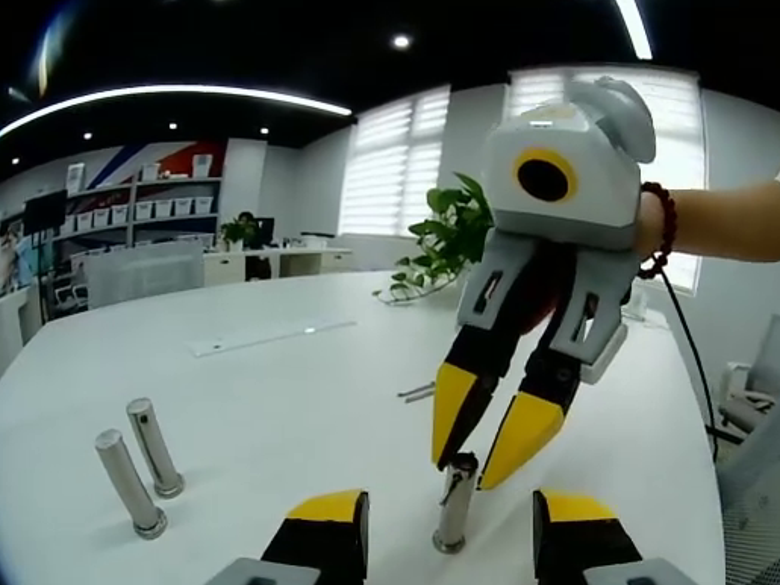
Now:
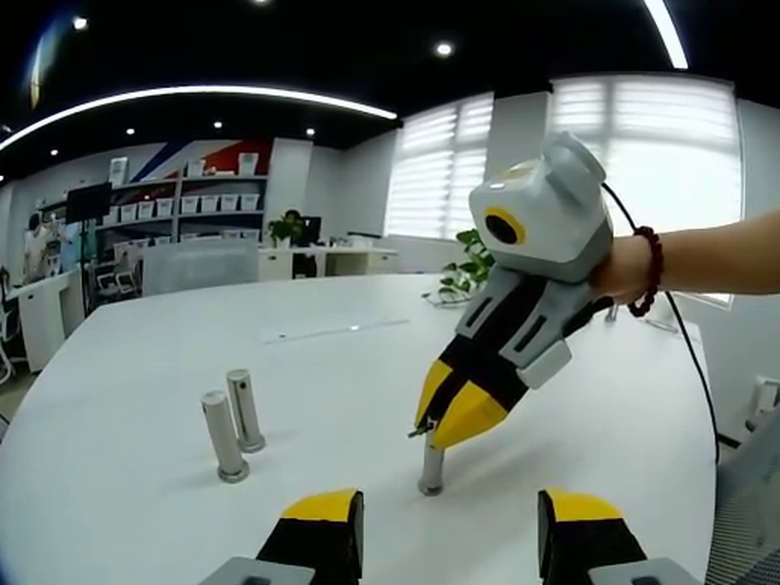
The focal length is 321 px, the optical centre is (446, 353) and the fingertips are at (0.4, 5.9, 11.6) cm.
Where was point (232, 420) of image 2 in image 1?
[136, 463]
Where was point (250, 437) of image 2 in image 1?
[165, 479]
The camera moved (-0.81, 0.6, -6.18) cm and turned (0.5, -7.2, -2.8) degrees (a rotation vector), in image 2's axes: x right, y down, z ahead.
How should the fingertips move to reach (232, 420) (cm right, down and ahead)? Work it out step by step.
In image 1: (136, 463)
Lens distortion: too large to triangulate
Estimated depth ≈ 18.5 cm
Right of the camera ≈ -15.0 cm
Down from the camera ≈ 4.7 cm
Offset = (right, down, depth) - fingertips = (-15.0, 4.7, 18.5) - (0.4, 5.9, 11.6) = (-15.4, -1.2, 6.9) cm
Would the fingertips close on that exact spot? no
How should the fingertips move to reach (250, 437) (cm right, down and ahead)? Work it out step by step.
In image 1: (165, 479)
Lens distortion: too large to triangulate
Estimated depth ≈ 21.6 cm
Right of the camera ≈ -15.7 cm
Down from the camera ≈ 6.7 cm
Offset = (right, down, depth) - fingertips = (-15.7, 6.7, 21.6) - (0.4, 5.9, 11.6) = (-16.1, 0.8, 10.0) cm
Would the fingertips close on that exact spot? no
